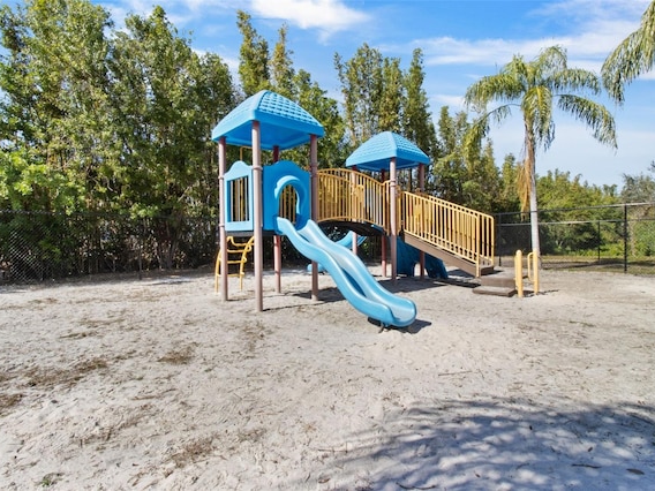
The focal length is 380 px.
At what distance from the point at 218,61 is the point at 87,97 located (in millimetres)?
5082

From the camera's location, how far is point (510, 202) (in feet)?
85.1

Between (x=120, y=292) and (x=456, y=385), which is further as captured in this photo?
(x=120, y=292)

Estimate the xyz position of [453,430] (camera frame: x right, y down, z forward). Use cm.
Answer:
(90, 133, 275)

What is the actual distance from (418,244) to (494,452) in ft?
25.0

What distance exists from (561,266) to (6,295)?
17.9 metres

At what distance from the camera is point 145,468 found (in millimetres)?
2295

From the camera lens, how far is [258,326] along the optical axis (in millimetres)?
5870

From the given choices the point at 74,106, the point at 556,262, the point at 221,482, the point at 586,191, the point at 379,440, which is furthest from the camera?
the point at 586,191

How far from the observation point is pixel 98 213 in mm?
12054

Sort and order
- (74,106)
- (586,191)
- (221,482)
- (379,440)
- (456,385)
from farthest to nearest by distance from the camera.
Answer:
(586,191) > (74,106) > (456,385) > (379,440) > (221,482)

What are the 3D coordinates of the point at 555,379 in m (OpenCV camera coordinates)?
(2.18, 1.29, 3.71)

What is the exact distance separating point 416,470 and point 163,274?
12.8m

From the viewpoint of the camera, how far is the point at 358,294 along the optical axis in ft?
19.0

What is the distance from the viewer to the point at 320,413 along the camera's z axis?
3.04 metres

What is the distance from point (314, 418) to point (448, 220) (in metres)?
7.48

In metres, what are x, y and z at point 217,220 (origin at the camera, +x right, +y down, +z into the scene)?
(-4.42, -0.99, 15.14)

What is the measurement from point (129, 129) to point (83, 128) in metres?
1.28

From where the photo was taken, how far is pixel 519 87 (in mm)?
14117

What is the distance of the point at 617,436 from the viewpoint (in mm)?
2680

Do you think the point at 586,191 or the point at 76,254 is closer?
the point at 76,254

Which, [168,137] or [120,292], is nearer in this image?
[120,292]

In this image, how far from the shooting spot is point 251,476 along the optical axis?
2.24 m
